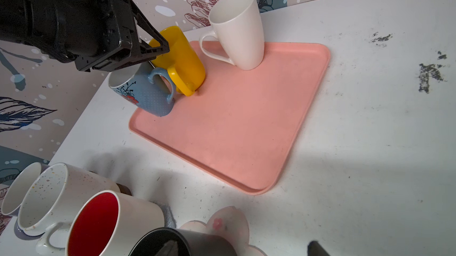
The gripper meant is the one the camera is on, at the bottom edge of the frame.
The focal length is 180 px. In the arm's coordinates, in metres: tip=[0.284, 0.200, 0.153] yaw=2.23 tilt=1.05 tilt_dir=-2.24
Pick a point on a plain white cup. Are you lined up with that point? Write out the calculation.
Plain white cup: at (235, 18)
Going straight down, the gripper lands at: (287, 255)
Error right in the image ≈ -0.019 m
Error up in the image ≈ 0.287 m
Image right, in the arm's axes = (cos(yaw), sin(yaw)) = (cos(2.23), sin(2.23)) = (-0.612, 0.790)
Image up, in the arm's axes = (-sin(yaw), cos(yaw)) = (-0.790, -0.612)
Move = error right · image right + error up · image up = -0.019 · (-0.612, 0.790) + 0.287 · (-0.790, -0.612) = (-0.215, -0.191) m
Target = tip + move = (0.284, 0.200) + (-0.215, -0.191) = (0.069, 0.009) m
Distance to move = √((-0.215)² + (-0.191)²) = 0.288 m
Lined up (within 0.02 m)? 0.288 ≥ 0.02, so no
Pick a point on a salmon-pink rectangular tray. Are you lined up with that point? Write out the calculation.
Salmon-pink rectangular tray: at (231, 128)
Going straight down, the gripper lands at: (287, 255)
Error right in the image ≈ -0.071 m
Error up in the image ≈ 0.183 m
Image right, in the arm's axes = (cos(yaw), sin(yaw)) = (cos(2.23), sin(2.23)) = (-0.612, 0.790)
Image up, in the arm's axes = (-sin(yaw), cos(yaw)) = (-0.790, -0.612)
Move = error right · image right + error up · image up = -0.071 · (-0.612, 0.790) + 0.183 · (-0.790, -0.612) = (-0.101, -0.168) m
Target = tip + move = (0.284, 0.200) + (-0.101, -0.168) = (0.183, 0.032) m
Distance to move = √((-0.101)² + (-0.168)²) = 0.196 m
Lined up (within 0.02 m)? 0.196 ≥ 0.02, so no
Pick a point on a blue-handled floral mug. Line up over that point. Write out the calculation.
Blue-handled floral mug: at (135, 81)
Going straight down, the gripper lands at: (287, 255)
Error right in the image ≈ -0.210 m
Error up in the image ≈ 0.248 m
Image right, in the arm's axes = (cos(yaw), sin(yaw)) = (cos(2.23), sin(2.23)) = (-0.612, 0.790)
Image up, in the arm's axes = (-sin(yaw), cos(yaw)) = (-0.790, -0.612)
Move = error right · image right + error up · image up = -0.210 · (-0.612, 0.790) + 0.248 · (-0.790, -0.612) = (-0.067, -0.318) m
Target = tip + move = (0.284, 0.200) + (-0.067, -0.318) = (0.217, -0.118) m
Distance to move = √((-0.067)² + (-0.318)²) = 0.325 m
Already lined up (within 0.02 m)? 0.325 ≥ 0.02, so no
